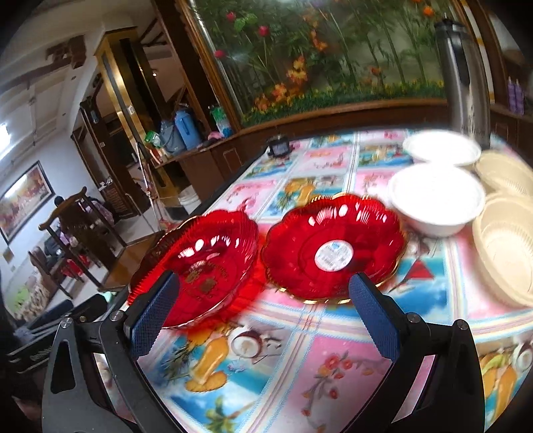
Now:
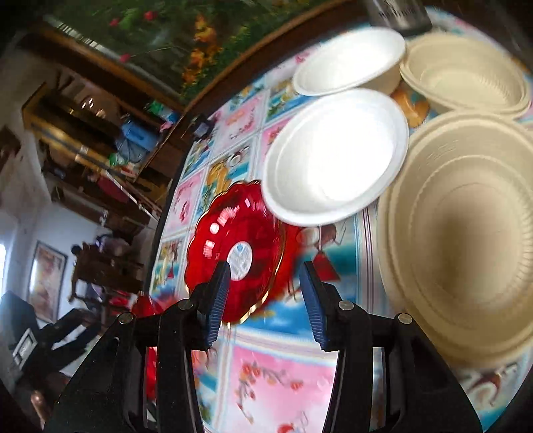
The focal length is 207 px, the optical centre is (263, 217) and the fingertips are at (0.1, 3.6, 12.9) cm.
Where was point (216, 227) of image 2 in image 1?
[312, 223]
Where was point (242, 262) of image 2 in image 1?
[338, 257]
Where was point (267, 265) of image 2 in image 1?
[369, 264]
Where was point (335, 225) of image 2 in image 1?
[428, 245]
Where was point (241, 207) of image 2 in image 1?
[347, 214]
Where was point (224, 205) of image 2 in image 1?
[325, 208]
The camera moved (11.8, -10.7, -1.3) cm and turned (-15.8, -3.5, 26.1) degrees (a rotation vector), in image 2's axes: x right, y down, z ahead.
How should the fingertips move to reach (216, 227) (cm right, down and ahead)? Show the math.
In image 1: (312, 223)
Lens distortion: small
Without the rotation = (312, 223) rotated by (15.8, 3.5, -26.1) degrees = (312, 139)
Disparity in x = 312 − 216 = 96 px
Pixels from centre = 312 − 263 = 49 px
Depth = (focal length × move right − pixels from centre × move ahead) ÷ disparity = (207 × 11.8 − 49 × (-1.3)) ÷ 96 = (2442.6 − (-63.7)) ÷ 96 = 2506.3 ÷ 96 = 26.1 cm
Right of the camera ≈ -6.1 cm
Down from the camera ≈ 1.3 cm
From the fingertips = (right, down, depth) − fingertips = (-6.1, 1.3, 26.1) − (0.1, 3.6, 12.9) = (-6.2, -2.3, 13.2) cm
Between the fingers? no
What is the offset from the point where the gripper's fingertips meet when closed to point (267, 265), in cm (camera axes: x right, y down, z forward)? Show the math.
In image 1: (369, 264)
Lens distortion: too large to triangulate
Depth by eye ≈ 19.8 cm
Right of the camera = (x − centre x) × depth ÷ focal length = (267 − 263) × 19.8 ÷ 207 = 0.4 cm
Down from the camera = (y − centre y) × depth ÷ focal length = (265 − 217) × 19.8 ÷ 207 = 4.6 cm
From the fingertips = (right, down, depth) − fingertips = (0.4, 4.6, 19.8) − (0.1, 3.6, 12.9) = (0.3, 1.0, 6.9) cm
Between the fingers? no
